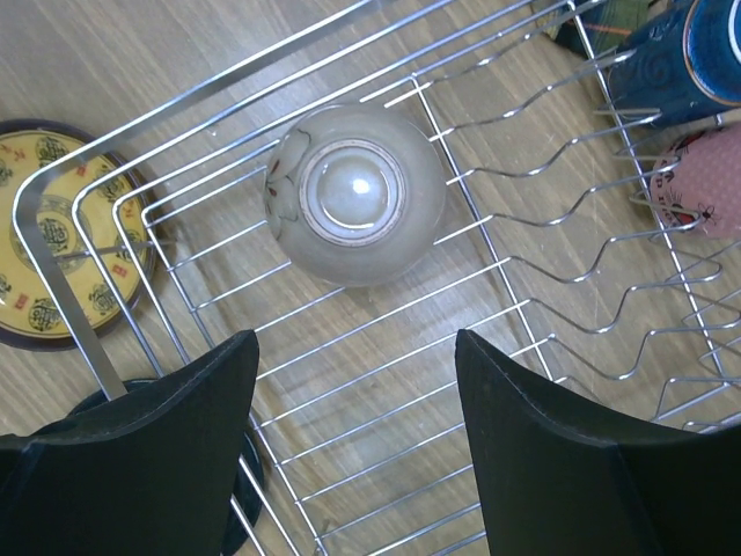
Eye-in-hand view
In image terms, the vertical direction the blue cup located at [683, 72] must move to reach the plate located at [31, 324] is down.
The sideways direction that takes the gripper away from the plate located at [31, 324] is right.
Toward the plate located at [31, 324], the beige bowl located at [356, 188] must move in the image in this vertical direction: down.
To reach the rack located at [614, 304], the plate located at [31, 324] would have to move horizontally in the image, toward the right.
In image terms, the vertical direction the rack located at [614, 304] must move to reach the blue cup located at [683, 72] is up.
